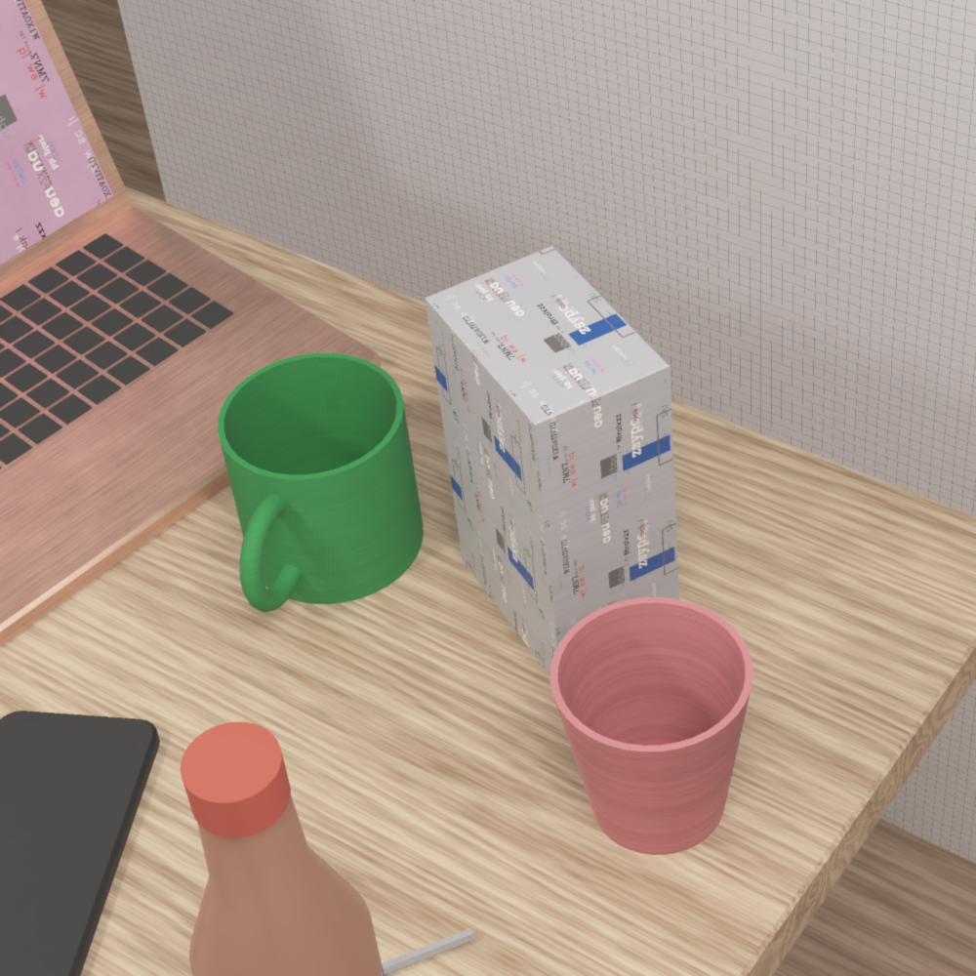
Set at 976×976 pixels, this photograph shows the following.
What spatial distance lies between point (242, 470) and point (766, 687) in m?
0.249

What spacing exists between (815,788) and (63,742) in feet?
1.063

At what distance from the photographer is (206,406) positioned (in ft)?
3.501

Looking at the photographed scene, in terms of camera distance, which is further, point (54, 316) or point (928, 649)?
point (54, 316)

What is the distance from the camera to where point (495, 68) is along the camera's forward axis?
1.423 m

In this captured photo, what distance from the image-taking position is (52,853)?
0.879m

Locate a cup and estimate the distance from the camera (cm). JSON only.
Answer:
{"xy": [654, 700], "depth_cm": 88.0}

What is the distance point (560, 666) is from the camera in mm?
833

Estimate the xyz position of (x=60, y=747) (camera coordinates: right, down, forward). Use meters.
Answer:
(-0.186, 0.113, 0.920)

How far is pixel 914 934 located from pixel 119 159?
134.4 centimetres

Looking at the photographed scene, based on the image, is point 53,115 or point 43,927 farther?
point 53,115

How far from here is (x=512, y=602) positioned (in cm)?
94.1

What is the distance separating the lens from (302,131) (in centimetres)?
159.0

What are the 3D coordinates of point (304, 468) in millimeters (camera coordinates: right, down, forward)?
(-89, -9, 1026)

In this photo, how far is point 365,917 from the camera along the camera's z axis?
2.234ft

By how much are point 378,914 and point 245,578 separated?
0.529 feet

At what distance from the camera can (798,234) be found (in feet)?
4.434

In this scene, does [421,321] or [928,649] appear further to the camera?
[421,321]
